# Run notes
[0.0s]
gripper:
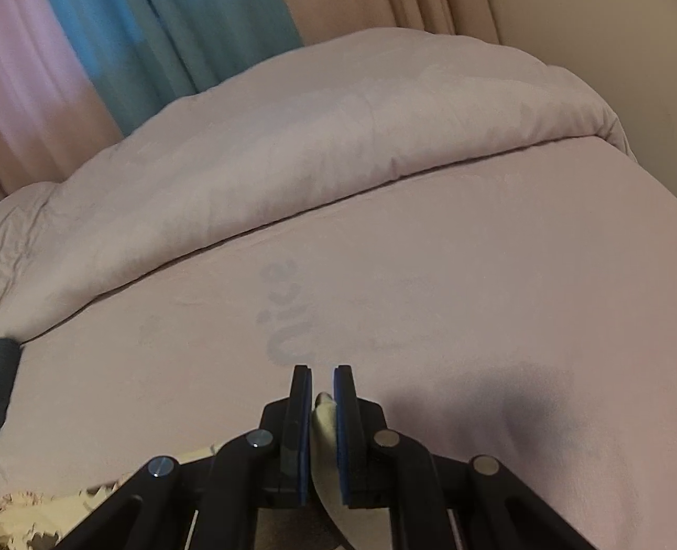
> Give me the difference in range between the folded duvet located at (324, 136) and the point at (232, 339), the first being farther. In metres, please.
around 0.059 m
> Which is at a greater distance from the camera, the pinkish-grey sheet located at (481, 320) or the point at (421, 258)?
the point at (421, 258)
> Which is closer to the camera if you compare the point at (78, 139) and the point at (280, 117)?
the point at (280, 117)
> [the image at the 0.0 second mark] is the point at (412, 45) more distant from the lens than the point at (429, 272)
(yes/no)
yes
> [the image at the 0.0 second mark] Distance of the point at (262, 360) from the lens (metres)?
around 0.247 m
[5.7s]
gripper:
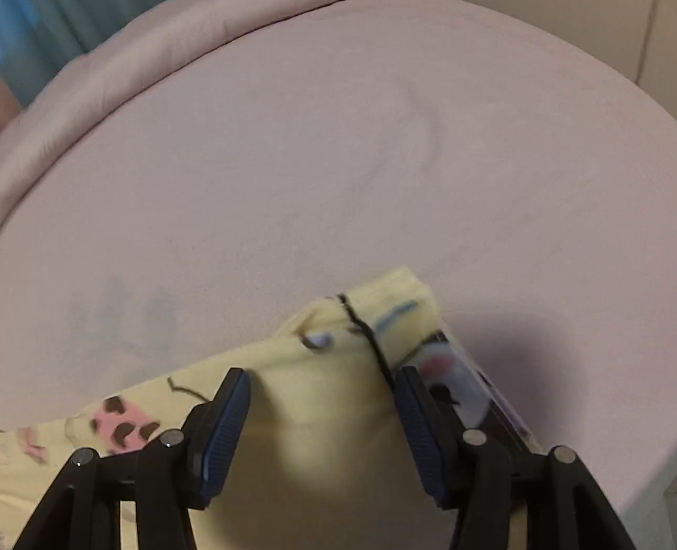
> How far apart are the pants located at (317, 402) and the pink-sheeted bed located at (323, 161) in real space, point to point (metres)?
around 0.137 m
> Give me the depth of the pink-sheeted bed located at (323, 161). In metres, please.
around 0.187 m
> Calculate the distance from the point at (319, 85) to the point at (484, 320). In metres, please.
around 0.228 m
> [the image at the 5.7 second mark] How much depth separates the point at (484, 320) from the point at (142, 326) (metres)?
around 0.038 m
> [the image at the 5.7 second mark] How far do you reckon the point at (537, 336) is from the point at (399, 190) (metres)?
around 0.098 m
